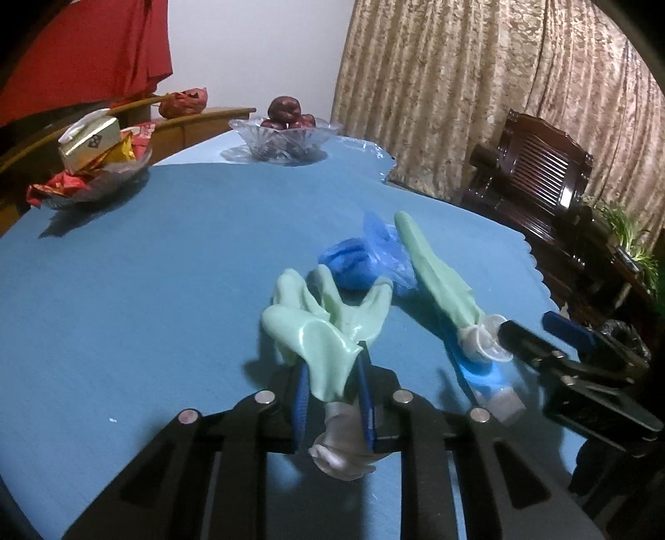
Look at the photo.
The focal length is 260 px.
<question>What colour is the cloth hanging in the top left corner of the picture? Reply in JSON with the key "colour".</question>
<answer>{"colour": "red"}</answer>
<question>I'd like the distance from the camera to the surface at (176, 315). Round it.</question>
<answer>7 inches</answer>
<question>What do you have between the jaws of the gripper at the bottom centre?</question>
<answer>The gripper is holding a pale green rubber glove with a white cuff.</answer>
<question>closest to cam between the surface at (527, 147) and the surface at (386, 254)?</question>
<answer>the surface at (386, 254)</answer>
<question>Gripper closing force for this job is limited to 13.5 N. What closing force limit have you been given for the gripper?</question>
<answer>The gripper's closing force is limited to 13.5 N.</answer>
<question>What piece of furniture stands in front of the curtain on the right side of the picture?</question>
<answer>It is a dark wooden chair with a slatted back.</answer>
